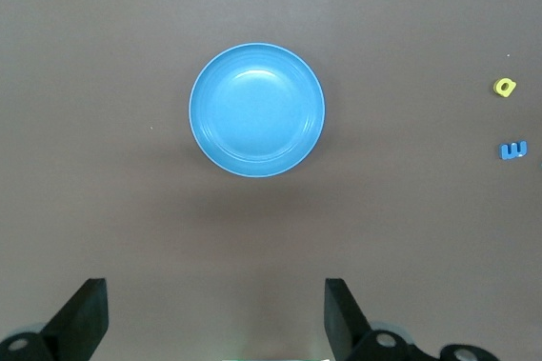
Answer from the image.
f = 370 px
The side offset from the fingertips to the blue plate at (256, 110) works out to 34 millimeters right.
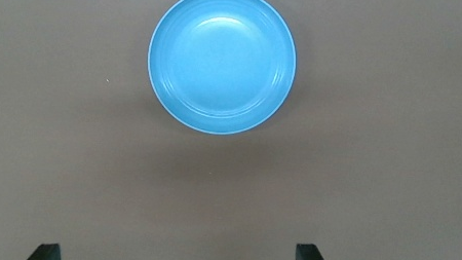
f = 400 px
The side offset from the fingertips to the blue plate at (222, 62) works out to 34 millimeters right.
